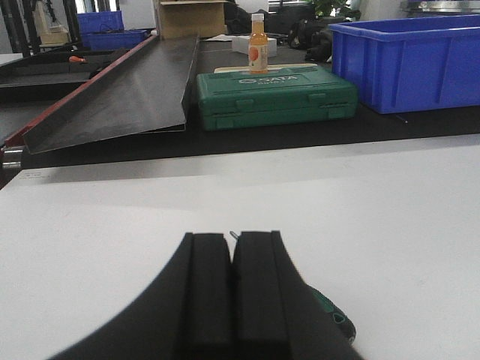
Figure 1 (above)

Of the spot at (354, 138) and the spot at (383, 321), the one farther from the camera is the spot at (354, 138).
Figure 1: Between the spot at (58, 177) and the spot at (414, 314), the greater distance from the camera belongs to the spot at (58, 177).
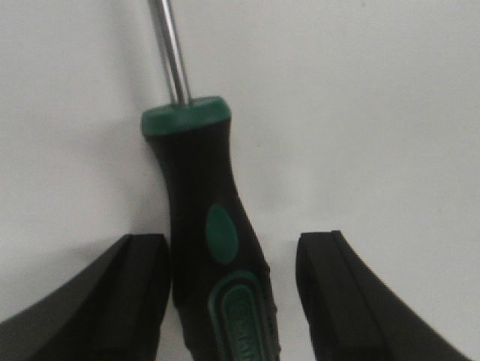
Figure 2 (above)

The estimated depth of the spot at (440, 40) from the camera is 0.14 m.
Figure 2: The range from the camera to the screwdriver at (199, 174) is 0.11 m.
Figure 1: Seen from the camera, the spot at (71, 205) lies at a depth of 0.61 m.
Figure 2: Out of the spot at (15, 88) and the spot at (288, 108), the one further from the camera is the spot at (288, 108).
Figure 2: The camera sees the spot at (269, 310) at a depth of 0.12 m.
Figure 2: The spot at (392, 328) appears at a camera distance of 0.07 m.
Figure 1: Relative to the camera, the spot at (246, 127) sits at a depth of 0.80 m.
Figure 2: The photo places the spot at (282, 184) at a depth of 0.14 m.
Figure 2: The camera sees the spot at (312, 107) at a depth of 0.14 m.
